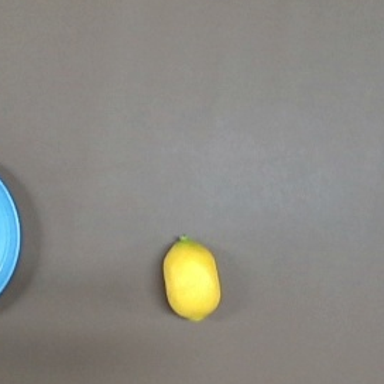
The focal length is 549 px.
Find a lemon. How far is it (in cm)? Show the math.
Position in the image: (191, 280)
Edge pixels: (185, 235), (197, 321)
Apparent span = √((197 - 185)² + (321 - 235)²) = 87 px
Real span ≈ 9.3 cm
Depth = focal length × real span / apparent span = 549 × 9.3 / 87 = 58.7 cm
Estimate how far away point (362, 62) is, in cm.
63.2
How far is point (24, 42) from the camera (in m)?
0.618
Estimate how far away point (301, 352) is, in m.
0.638
